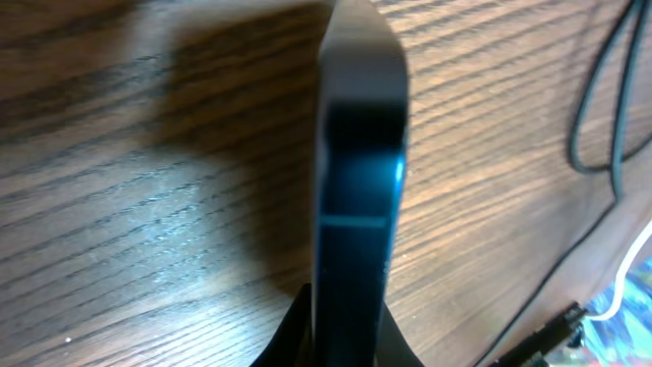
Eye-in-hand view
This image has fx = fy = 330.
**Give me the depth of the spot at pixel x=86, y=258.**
approx. 9.4 cm

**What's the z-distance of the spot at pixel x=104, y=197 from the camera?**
approx. 8.8 cm

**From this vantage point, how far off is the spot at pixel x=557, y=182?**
approx. 23.2 cm

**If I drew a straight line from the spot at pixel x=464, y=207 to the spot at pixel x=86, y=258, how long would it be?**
approx. 17.2 cm

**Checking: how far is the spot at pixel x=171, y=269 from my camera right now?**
approx. 10.9 cm

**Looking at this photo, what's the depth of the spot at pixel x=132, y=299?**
approx. 10.8 cm

